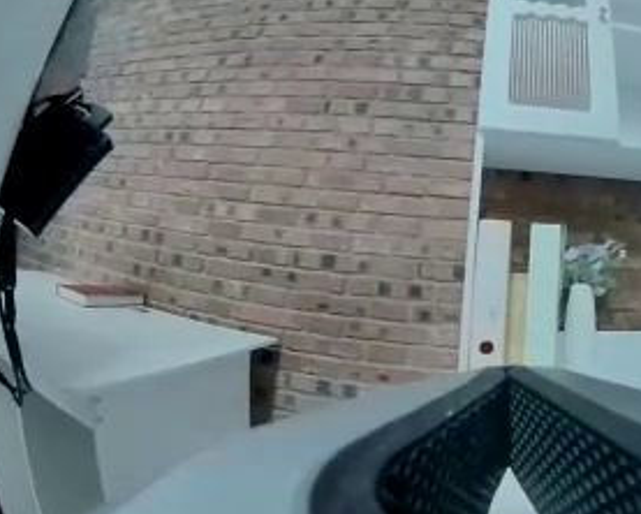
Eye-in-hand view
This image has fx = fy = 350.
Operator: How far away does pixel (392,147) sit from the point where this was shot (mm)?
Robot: 1020 millimeters
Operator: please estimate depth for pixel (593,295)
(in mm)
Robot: 674 millimeters
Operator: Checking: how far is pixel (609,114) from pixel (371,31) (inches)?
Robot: 34 inches
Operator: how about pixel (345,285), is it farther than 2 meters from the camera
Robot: no
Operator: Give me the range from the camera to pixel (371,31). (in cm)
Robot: 108 centimeters
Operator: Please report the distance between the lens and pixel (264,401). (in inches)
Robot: 45 inches
